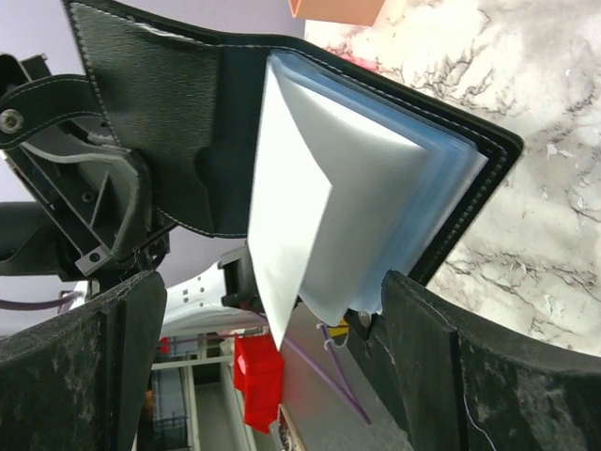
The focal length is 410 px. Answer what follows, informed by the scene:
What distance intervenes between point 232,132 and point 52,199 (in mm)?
148

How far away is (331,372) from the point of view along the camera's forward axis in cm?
58.0

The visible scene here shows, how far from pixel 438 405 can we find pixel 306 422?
664 millimetres

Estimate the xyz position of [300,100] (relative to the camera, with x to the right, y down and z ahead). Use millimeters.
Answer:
(0, -37, 121)

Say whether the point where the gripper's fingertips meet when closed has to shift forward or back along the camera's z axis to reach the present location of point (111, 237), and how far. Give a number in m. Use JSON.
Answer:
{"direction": "forward", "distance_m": 0.078}

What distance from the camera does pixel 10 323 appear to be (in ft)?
2.281

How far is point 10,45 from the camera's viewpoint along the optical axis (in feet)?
1.821

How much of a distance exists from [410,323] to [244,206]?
0.092m

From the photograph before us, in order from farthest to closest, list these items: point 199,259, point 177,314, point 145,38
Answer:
point 199,259 → point 177,314 → point 145,38

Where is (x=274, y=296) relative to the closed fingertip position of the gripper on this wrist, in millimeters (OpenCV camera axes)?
(1, 6, 1)

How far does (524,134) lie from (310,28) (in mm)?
434

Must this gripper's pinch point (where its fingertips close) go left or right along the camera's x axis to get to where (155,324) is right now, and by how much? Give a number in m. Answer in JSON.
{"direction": "left", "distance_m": 0.038}

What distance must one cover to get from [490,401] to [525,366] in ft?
0.039

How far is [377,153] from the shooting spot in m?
0.119

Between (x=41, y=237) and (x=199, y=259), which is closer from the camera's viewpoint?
(x=41, y=237)

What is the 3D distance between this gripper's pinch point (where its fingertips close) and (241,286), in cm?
32.8

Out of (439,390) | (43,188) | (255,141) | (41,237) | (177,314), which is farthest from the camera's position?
(177,314)

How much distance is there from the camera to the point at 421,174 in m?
0.122

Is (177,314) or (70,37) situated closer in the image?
(177,314)

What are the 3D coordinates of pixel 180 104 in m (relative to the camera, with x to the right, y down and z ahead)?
(-0.043, -0.044, 0.145)

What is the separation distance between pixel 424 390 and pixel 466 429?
0.078 feet

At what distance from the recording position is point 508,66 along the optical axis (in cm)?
27.6

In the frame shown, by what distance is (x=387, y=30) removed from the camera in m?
0.414

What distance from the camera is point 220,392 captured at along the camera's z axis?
268.1 centimetres

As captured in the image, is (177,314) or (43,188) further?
(177,314)

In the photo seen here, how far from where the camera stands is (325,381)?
603mm

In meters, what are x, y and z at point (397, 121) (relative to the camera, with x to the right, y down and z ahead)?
(0.028, -0.030, 0.119)
